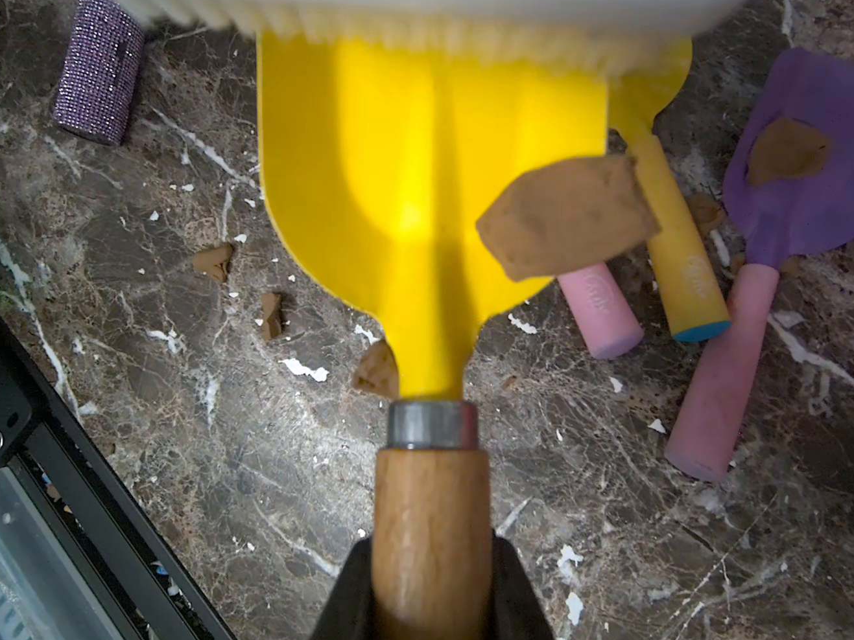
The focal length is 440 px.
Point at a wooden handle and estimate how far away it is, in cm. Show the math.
Position in the image: (433, 489)
Edges: (371, 568), (490, 569)
Span in pixels = √((490 - 371)² + (569 - 568)²) = 119 px
Physical span ≈ 2.0 cm
Distance = focal length × physical span / span in pixels = 440 × 2.0 / 119 = 7.4 cm
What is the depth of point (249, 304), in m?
0.28
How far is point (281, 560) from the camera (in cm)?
26.3
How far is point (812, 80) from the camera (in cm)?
21.5
